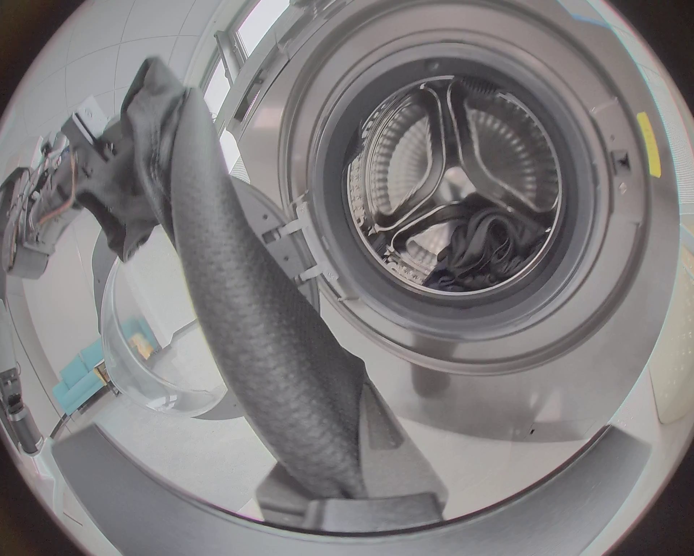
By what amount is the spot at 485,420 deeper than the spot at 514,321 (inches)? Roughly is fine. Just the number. 3
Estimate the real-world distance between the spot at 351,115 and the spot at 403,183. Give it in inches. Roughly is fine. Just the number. 12
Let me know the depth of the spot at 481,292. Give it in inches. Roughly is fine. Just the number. 9
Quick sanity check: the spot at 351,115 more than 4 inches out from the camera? yes
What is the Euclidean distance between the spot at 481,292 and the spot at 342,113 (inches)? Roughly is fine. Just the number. 11
